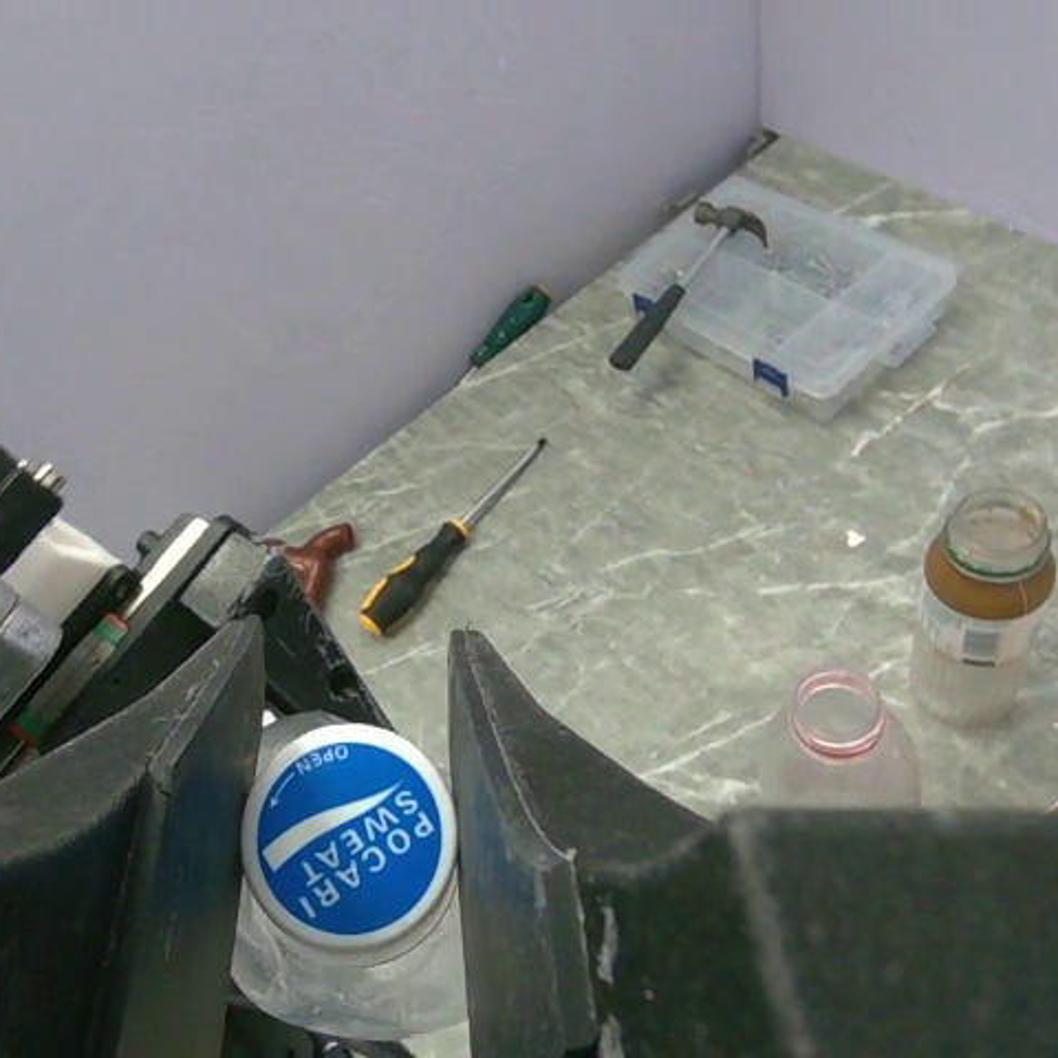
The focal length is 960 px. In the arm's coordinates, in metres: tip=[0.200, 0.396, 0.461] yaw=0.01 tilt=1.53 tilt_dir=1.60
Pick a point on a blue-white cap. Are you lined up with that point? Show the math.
Blue-white cap: pixel (351, 838)
Spot straight below the gripper: below the picture
Offset right in the picture ~ 0.002 m
Offset up in the picture ~ -0.033 m (measured in the arm's xy plane; from this camera angle, the point appears above the landing spot)
Picture right, in the arm's axes = (cos(yaw), sin(yaw)) = (cos(0.01), sin(0.01)) = (1.000, 0.010)
Picture up, in the arm's axes = (-sin(yaw), cos(yaw)) = (-0.010, 1.000)
Move = offset right * picture right + offset up * picture up = 0.002 * (1.000, 0.010) + (-0.033) * (-0.010, 1.000) = (0.002, -0.033) m
New position = tip + move = (0.200, 0.396) + (0.002, -0.033) = (0.202, 0.363) m
Length of the move = sqrt(0.002**2 + (-0.033)**2) = 0.033 m
Lined up (within 0.02 m)? 0.033 >= 0.02, so no
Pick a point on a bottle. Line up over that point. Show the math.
Bottle: pixel (988, 574)
Spot straight below the gripper: below the picture
Offset right in the picture ~ 0.165 m
Offset up in the picture ~ 0.159 m
Picture right, in the arm's axes = (cos(yaw), sin(yaw)) = (cos(0.01), sin(0.01)) = (1.000, 0.010)
Picture up, in the arm's axes = (-sin(yaw), cos(yaw)) = (-0.010, 1.000)
Move = offset right * picture right + offset up * picture up = 0.165 * (1.000, 0.010) + 0.159 * (-0.010, 1.000) = (0.163, 0.161) m
New position = tip + move = (0.200, 0.396) + (0.163, 0.161) = (0.363, 0.557) m
Length of the move = sqrt(0.163**2 + 0.161**2) = 0.229 m
Lined up before moving (within 0.02 m)? 0.229 >= 0.02, so no
